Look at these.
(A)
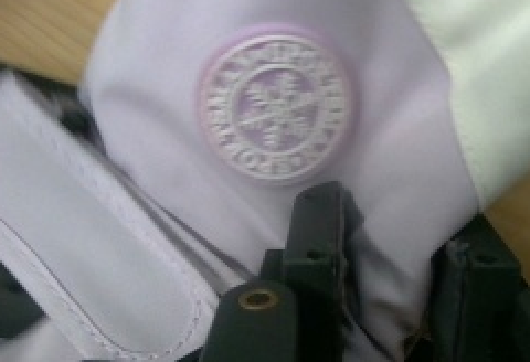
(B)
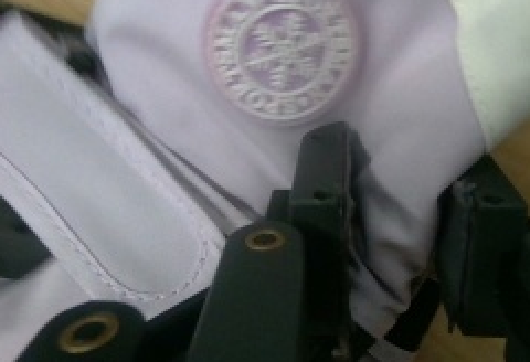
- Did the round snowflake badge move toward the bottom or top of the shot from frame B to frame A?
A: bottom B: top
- A
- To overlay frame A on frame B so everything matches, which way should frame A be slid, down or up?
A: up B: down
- A
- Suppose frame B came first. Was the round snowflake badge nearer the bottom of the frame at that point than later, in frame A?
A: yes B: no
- B
